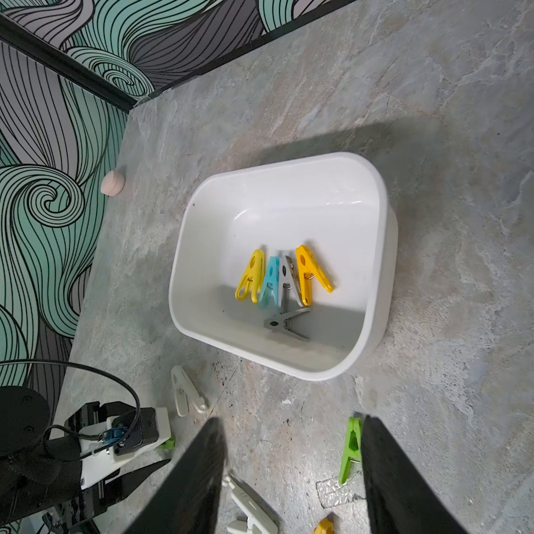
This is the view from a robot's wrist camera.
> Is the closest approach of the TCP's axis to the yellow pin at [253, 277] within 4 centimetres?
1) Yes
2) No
2
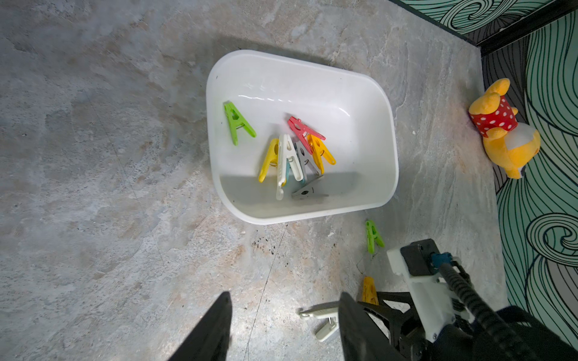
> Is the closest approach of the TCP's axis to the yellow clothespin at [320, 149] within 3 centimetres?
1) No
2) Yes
1
